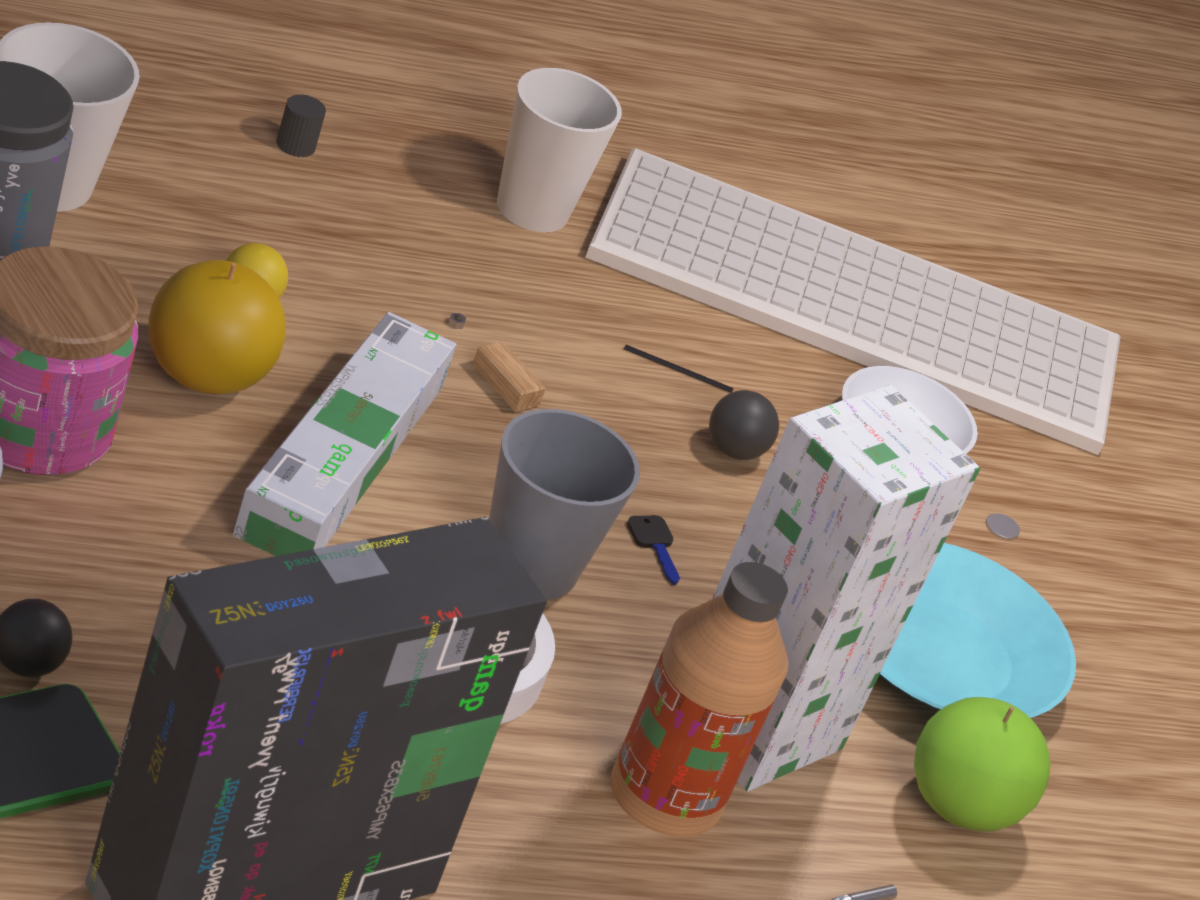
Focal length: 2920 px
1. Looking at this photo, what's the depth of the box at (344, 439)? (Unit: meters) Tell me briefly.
1.64 m, roughly.
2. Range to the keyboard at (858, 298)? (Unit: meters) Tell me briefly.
Its depth is about 1.93 m.
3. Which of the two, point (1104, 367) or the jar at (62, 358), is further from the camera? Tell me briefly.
It's point (1104, 367).
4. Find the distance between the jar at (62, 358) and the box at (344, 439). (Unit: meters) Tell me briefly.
Close to 0.17 m.
